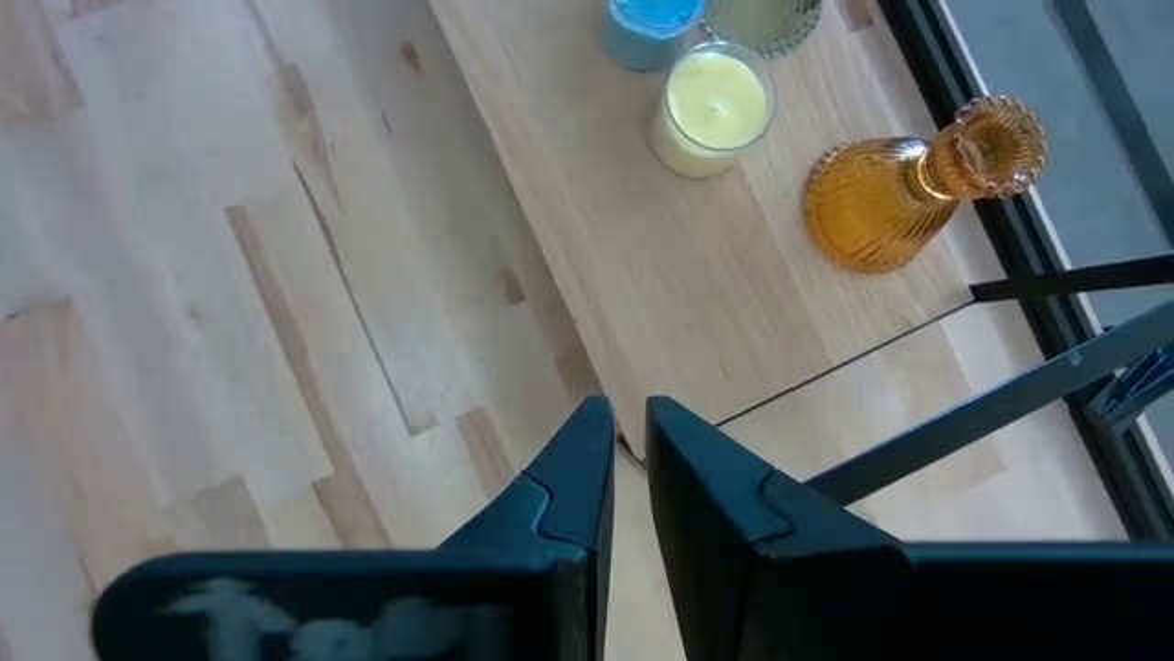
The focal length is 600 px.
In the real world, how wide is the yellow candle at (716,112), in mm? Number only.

47

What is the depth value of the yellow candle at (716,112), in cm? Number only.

26.6

